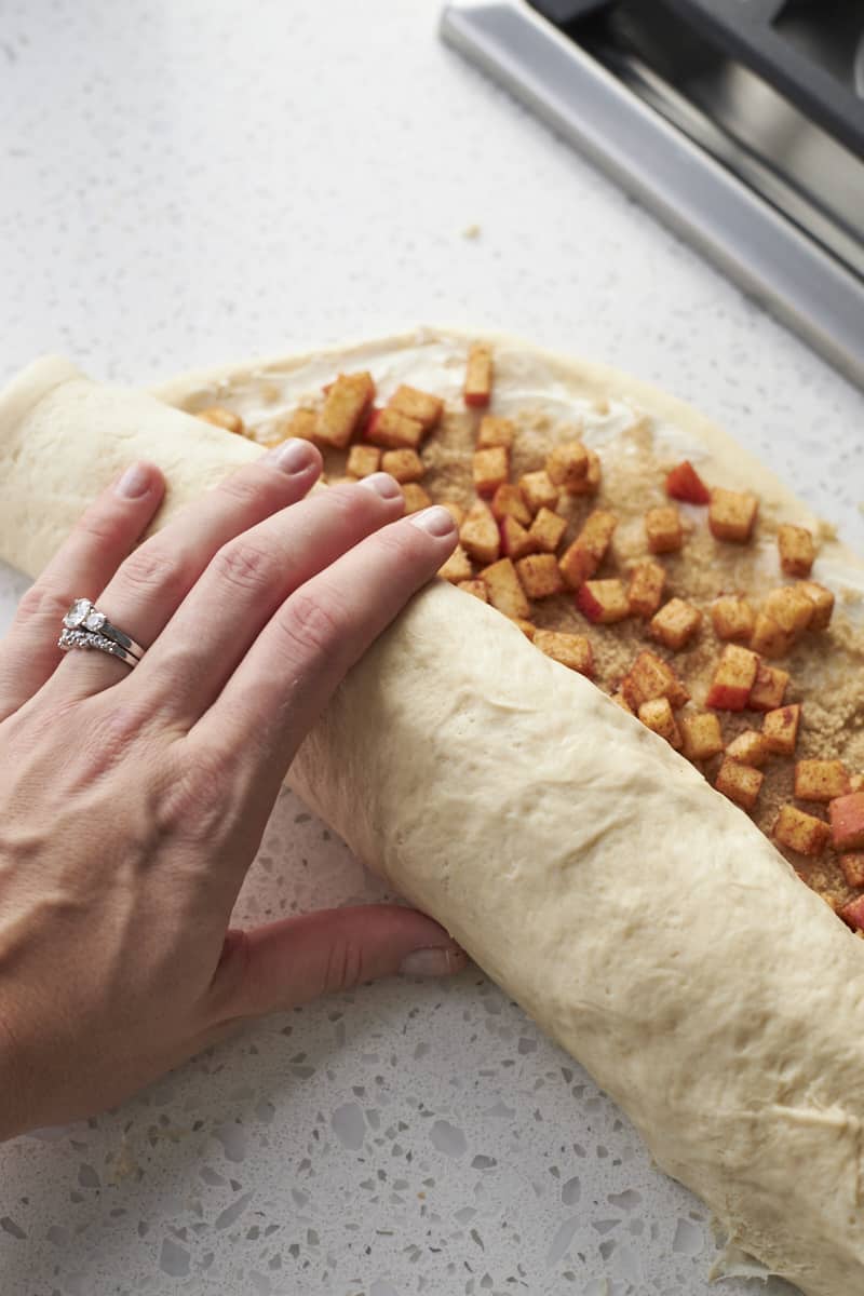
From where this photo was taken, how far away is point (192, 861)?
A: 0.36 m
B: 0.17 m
A

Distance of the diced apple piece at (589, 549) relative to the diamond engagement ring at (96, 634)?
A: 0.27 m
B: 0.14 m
B

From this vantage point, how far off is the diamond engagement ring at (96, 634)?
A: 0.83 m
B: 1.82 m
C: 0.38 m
C

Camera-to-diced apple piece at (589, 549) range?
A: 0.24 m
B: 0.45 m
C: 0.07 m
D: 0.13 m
B

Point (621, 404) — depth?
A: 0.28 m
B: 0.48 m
B

